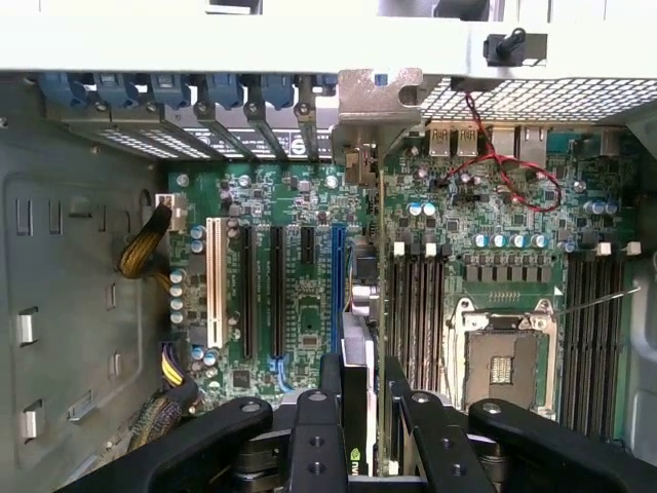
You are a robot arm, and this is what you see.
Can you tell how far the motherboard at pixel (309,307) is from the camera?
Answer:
Somewhere near 0.277m.
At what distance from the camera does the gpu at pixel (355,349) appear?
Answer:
Its depth is about 0.139m.
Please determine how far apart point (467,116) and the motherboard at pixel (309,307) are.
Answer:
Roughly 0.155m in a straight line.
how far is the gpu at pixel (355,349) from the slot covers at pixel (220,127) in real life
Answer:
The distance is about 0.111m.
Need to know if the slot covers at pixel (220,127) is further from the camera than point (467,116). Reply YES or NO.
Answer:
NO.
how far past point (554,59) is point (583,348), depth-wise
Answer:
Looks like 0.154m.
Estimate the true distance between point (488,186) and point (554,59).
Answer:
Somewhere around 0.156m.
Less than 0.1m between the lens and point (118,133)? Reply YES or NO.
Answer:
NO.
